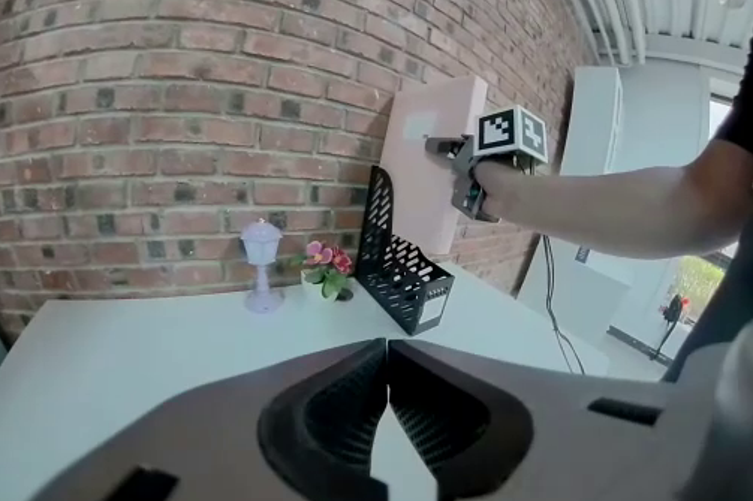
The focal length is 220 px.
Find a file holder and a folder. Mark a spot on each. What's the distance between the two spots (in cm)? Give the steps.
File holder: at (401, 271), depth ≈ 45.6 cm
Folder: at (431, 175), depth ≈ 40.1 cm
Gap in the image plane ≈ 19.1 cm
Depth gap = 45.6 − 40.1 = 5.5 cm
Total distance = √(gap in the image plane² + depth gap²) = √(19.1² + 5.5²) = 19.9 cm
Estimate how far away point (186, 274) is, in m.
0.39
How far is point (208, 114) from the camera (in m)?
0.33
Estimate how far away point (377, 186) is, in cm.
52.6
